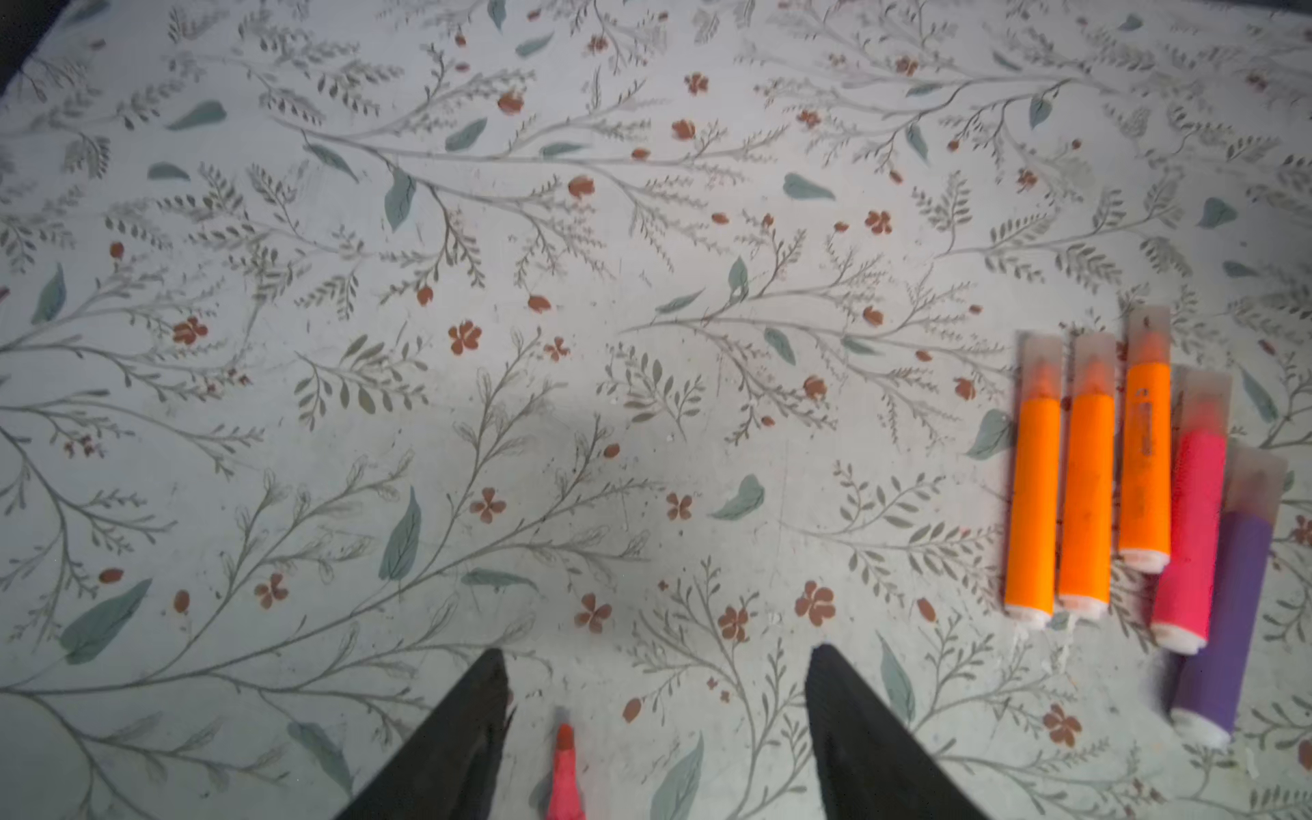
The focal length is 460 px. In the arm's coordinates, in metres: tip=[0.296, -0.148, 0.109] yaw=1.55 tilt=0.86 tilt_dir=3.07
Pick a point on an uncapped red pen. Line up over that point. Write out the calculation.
Uncapped red pen: at (565, 773)
Where the gripper would land: (638, 645)
Offset right in the picture ≈ -0.026 m
Offset up in the picture ≈ -0.038 m
Picture right, in the arm's axes = (cos(yaw), sin(yaw)) = (cos(1.55), sin(1.55)) = (0.021, 1.000)
Picture up, in the arm's axes = (-sin(yaw), cos(yaw)) = (-1.000, 0.021)
Move = offset right × picture right + offset up × picture up = -0.026 × (0.021, 1.000) + (-0.038) × (-1.000, 0.021) = (0.037, -0.027) m
Goal = tip + move = (0.296, -0.148) + (0.037, -0.027) = (0.333, -0.175) m
Distance to move = √(0.037² + (-0.027)²) = 0.046 m
Lined up before moving (within 0.02 m)? 0.046 ≥ 0.02, so no
